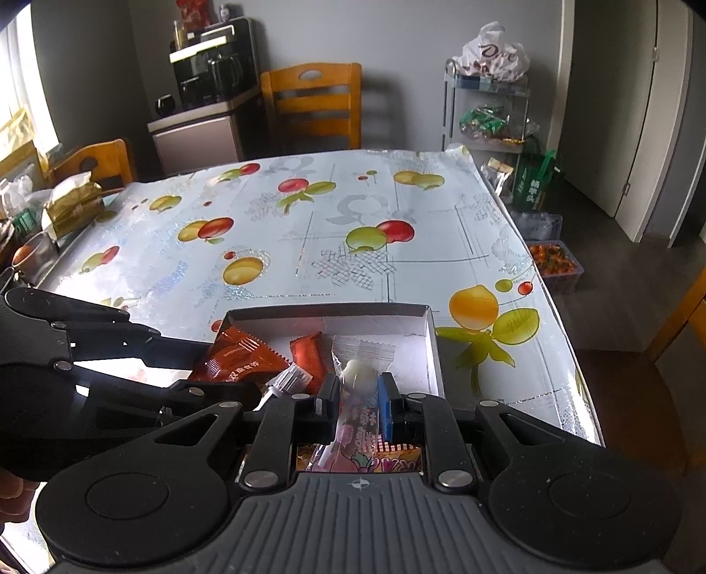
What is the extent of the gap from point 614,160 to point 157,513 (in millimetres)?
2593

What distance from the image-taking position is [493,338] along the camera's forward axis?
0.300 m

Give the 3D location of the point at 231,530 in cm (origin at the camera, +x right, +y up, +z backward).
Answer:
(-2.1, -3.7, -4.1)

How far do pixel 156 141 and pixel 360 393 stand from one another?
1.426 m

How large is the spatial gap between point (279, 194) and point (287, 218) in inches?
3.51

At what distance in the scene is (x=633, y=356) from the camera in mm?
603

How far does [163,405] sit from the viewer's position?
0.113 m

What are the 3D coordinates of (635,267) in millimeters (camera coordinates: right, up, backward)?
(1639, 211, -1439)

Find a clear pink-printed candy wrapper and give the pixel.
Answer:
(360, 384)

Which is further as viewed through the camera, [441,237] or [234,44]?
[234,44]

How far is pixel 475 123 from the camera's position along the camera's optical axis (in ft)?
3.871

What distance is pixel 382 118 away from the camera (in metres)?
1.327

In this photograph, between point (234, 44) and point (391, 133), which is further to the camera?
point (391, 133)

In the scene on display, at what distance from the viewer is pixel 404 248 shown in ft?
1.341

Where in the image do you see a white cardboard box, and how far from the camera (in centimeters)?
(430,340), 27.5 centimeters

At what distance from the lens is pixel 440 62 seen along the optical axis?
1100 millimetres

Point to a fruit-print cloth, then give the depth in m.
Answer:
(309,230), 0.452 m

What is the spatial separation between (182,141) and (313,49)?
0.681 meters

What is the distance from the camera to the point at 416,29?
1.003 metres

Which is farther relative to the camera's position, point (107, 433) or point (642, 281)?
point (642, 281)
